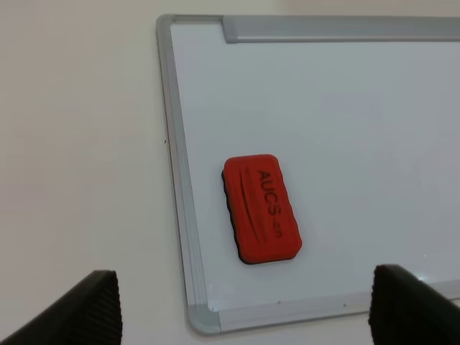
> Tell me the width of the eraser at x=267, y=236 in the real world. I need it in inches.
2.2 in
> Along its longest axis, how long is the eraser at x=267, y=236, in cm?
10.7 cm
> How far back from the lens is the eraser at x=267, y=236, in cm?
38.9 cm
